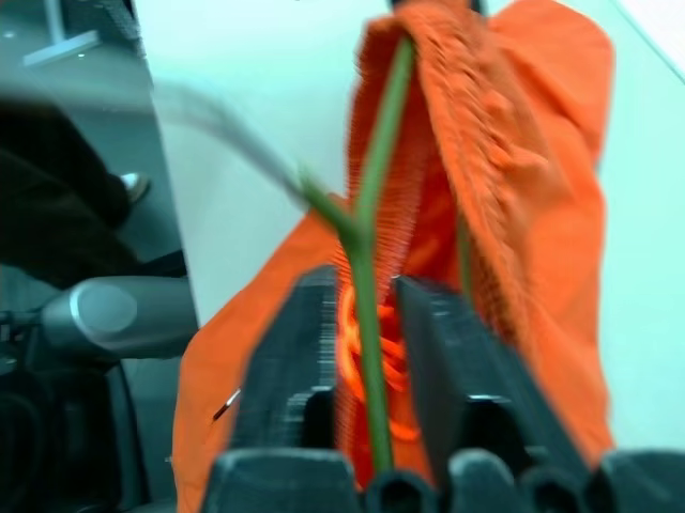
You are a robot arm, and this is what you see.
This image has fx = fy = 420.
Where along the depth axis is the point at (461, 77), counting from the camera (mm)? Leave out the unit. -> 127
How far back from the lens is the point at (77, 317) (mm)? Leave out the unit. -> 427
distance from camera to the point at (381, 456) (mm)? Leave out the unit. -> 77
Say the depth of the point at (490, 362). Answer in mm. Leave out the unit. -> 65
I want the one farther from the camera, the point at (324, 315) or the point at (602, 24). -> point at (602, 24)
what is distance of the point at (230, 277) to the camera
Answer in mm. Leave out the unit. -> 287
